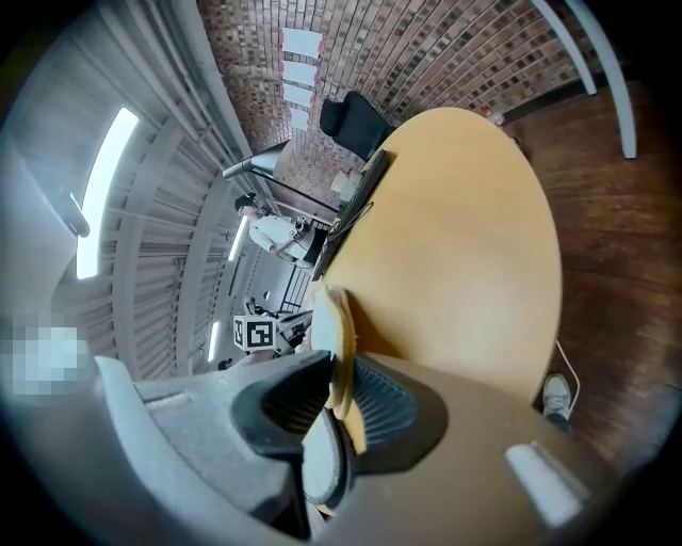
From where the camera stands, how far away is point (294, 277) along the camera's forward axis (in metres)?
4.781

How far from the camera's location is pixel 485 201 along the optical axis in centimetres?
8.2

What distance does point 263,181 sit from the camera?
3.642 meters

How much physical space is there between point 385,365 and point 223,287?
218.21 inches

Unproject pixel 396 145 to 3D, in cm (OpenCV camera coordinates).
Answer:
(12.1, -28.1, 29.3)

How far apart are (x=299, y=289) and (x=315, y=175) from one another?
3.273 meters

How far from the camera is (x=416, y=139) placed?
0.211m

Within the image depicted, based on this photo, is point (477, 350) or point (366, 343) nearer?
point (477, 350)

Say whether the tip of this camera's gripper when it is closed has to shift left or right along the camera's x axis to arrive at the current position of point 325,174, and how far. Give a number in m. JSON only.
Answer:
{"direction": "left", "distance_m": 0.280}

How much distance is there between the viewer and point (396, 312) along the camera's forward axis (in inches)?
5.40

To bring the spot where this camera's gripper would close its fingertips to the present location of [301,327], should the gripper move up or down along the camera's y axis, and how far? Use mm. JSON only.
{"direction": "down", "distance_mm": 83}

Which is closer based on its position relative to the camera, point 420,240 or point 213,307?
point 420,240

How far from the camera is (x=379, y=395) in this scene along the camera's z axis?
0.075 metres

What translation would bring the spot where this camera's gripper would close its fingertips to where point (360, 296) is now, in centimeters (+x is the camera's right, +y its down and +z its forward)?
(3.2, -1.8, 11.2)

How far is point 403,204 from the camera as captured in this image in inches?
7.60

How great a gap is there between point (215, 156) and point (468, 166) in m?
3.053

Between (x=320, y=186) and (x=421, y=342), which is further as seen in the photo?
(x=320, y=186)

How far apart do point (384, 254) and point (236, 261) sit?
17.490 ft

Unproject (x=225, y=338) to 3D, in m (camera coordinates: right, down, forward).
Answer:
(-3.902, 2.233, 4.444)

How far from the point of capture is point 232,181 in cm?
249.2

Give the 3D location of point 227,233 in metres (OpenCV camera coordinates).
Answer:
(-3.089, -1.044, 3.729)

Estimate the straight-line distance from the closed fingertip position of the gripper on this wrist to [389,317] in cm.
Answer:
6.4

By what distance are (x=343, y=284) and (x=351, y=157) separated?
2175mm

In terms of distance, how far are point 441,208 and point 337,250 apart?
377 millimetres

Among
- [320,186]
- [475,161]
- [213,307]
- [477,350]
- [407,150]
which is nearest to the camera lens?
[477,350]

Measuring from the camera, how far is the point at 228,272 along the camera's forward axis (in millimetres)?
4279

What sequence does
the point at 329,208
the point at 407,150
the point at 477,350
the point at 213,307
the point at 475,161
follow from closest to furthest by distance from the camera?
the point at 477,350, the point at 475,161, the point at 407,150, the point at 329,208, the point at 213,307
